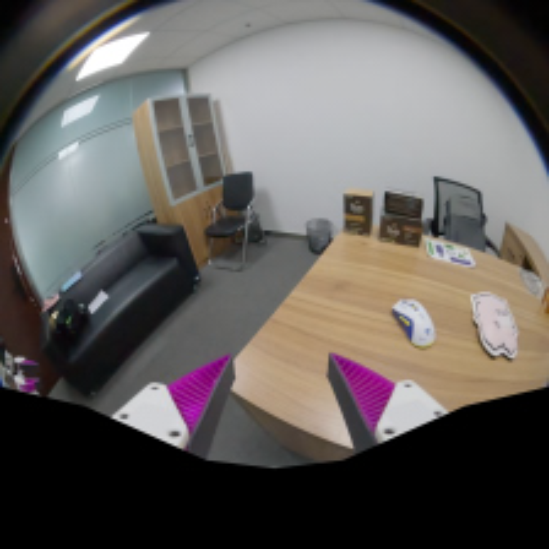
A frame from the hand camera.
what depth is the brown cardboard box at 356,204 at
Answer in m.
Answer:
0.644 meters
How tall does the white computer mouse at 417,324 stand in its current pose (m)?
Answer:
0.036 meters
